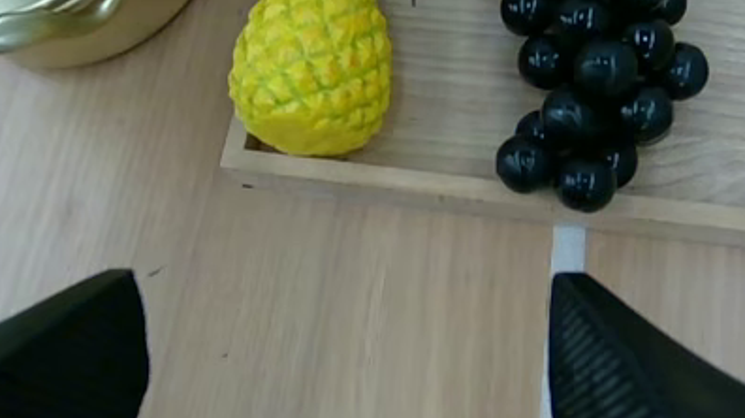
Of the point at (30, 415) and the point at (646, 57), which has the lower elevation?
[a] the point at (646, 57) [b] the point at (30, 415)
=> a
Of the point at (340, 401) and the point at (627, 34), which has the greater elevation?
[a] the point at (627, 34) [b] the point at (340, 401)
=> a
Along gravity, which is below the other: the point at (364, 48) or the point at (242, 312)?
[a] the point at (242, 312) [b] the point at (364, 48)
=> a
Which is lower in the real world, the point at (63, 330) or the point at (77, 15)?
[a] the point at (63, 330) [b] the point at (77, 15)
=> b
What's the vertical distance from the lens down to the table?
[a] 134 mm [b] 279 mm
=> b
